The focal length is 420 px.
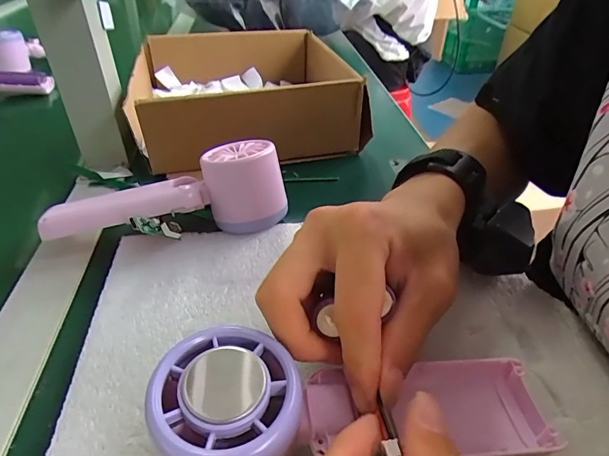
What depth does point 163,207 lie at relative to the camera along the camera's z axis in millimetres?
287

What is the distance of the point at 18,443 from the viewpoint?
0.648ft

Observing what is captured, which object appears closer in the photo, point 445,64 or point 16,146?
point 16,146

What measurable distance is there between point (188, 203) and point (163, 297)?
69 mm

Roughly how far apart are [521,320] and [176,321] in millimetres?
200

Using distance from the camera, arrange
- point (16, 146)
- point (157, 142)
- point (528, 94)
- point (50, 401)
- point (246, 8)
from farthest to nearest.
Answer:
point (246, 8)
point (16, 146)
point (157, 142)
point (528, 94)
point (50, 401)

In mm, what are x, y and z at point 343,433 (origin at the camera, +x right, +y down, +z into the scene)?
(13, 71, 144)

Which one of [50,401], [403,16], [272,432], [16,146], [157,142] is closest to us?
[272,432]

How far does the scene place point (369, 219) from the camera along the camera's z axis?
177mm

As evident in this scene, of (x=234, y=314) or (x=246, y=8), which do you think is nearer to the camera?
(x=234, y=314)

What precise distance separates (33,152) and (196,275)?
0.514m

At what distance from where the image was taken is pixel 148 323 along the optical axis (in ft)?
0.788

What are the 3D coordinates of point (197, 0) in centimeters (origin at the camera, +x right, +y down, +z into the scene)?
(-18.2, -38.6, 71.1)

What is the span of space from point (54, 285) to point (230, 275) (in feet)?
0.388

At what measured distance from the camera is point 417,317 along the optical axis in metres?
0.177

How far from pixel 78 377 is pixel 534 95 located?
1.016ft

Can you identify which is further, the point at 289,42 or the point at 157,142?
the point at 289,42

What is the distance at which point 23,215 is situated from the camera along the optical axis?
74.6 cm

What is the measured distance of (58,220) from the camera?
11.00 inches

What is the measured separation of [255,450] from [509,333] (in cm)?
16.6

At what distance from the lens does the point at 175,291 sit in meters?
0.260

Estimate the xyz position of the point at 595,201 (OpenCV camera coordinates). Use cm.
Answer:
(14.5, -1.3, 20.9)

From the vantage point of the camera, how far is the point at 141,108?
33.9 cm
